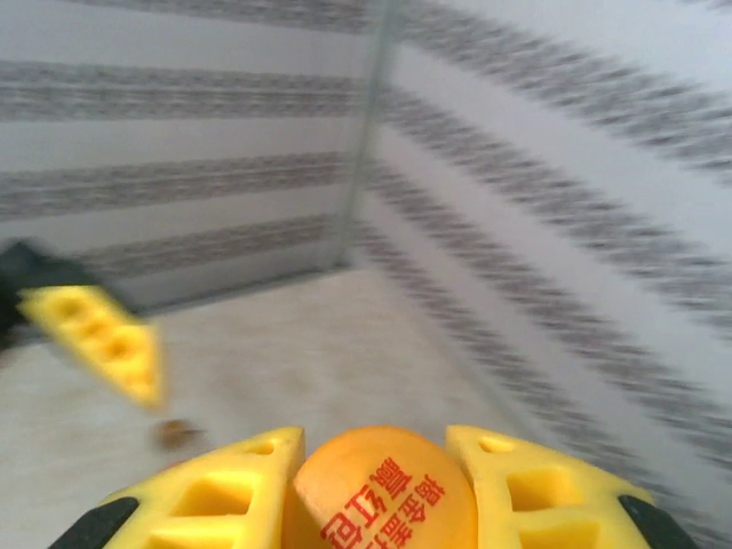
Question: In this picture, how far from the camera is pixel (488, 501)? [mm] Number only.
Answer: 67

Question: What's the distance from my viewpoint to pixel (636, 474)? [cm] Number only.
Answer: 57.2

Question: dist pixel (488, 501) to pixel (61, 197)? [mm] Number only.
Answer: 712

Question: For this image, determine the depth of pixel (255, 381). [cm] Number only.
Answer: 67.6

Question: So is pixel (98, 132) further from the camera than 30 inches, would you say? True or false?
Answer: False.

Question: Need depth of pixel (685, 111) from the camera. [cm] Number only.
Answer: 45.2

